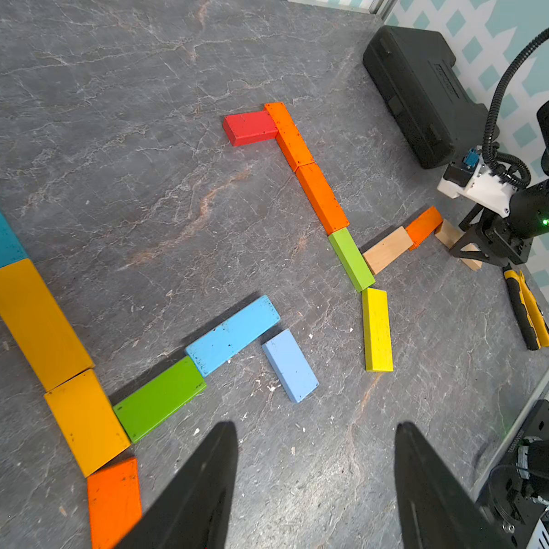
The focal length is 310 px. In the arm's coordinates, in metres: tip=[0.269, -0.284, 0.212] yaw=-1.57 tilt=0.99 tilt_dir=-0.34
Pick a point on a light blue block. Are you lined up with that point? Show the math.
Light blue block: at (213, 349)
Spot straight below the gripper: (206, 427)
Gap right in the picture ≈ -0.005 m (measured in the arm's xy plane; from this camera angle, the point appears right of the landing spot)
Gap up in the picture ≈ 0.057 m
Picture right, in the arm's axes = (cos(yaw), sin(yaw)) = (cos(-1.57), sin(-1.57)) = (0.001, -1.000)
Picture up, in the arm's axes = (-sin(yaw), cos(yaw)) = (1.000, 0.001)
Move = gap right × picture right + gap up × picture up = -0.005 × (0.001, -1.000) + 0.057 × (1.000, 0.001) = (0.057, 0.005) m
Goal = tip + move = (0.269, -0.284) + (0.057, 0.005) = (0.326, -0.279) m
Length of the move = √(0.057² + 0.005²) = 0.057 m
Lined up (within 0.02 m)? 0.057 ≥ 0.02, so no
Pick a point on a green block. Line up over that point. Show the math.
Green block: at (143, 410)
Spot straight below the gripper: (206, 427)
Gap right in the picture ≈ -0.050 m
Gap up in the picture ≈ 0.012 m
Picture right, in the arm's axes = (cos(yaw), sin(yaw)) = (cos(-1.57), sin(-1.57)) = (0.001, -1.000)
Picture up, in the arm's axes = (-sin(yaw), cos(yaw)) = (1.000, 0.001)
Move = gap right × picture right + gap up × picture up = -0.050 × (0.001, -1.000) + 0.012 × (1.000, 0.001) = (0.012, 0.050) m
Goal = tip + move = (0.269, -0.284) + (0.012, 0.050) = (0.281, -0.234) m
Length of the move = √(0.012² + 0.050²) = 0.051 m
Lined up already (within 0.02 m)? 0.051 ≥ 0.02, so no
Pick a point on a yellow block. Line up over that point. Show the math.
Yellow block: at (42, 332)
Spot straight below the gripper: (206, 427)
Gap right in the picture ≈ -0.124 m
Gap up in the picture ≈ 0.059 m
Picture right, in the arm's axes = (cos(yaw), sin(yaw)) = (cos(-1.57), sin(-1.57)) = (0.001, -1.000)
Picture up, in the arm's axes = (-sin(yaw), cos(yaw)) = (1.000, 0.001)
Move = gap right × picture right + gap up × picture up = -0.124 × (0.001, -1.000) + 0.059 × (1.000, 0.001) = (0.059, 0.124) m
Goal = tip + move = (0.269, -0.284) + (0.059, 0.124) = (0.328, -0.160) m
Length of the move = √(0.059² + 0.124²) = 0.137 m
Lined up already (within 0.02 m)? 0.137 ≥ 0.02, so no
